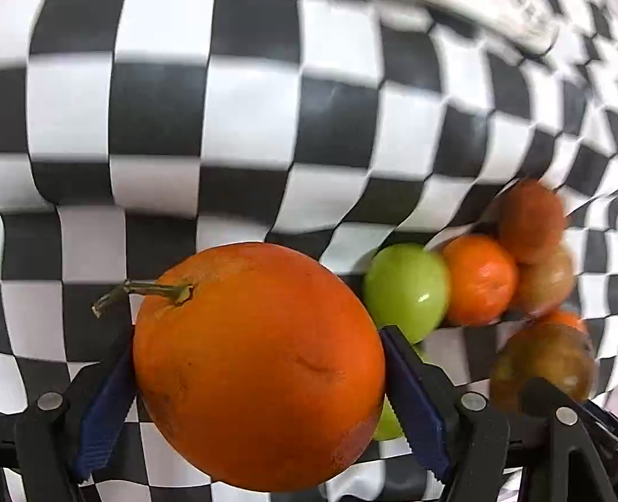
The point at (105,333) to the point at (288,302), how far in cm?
That's roughly 11.6 cm.
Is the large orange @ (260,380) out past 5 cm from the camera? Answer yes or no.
yes
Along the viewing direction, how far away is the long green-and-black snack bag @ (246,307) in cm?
The camera can't see the long green-and-black snack bag from here.
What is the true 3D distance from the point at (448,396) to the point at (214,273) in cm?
It's about 7.2 cm.
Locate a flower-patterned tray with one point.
I don't see a flower-patterned tray.
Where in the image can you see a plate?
I don't see a plate.
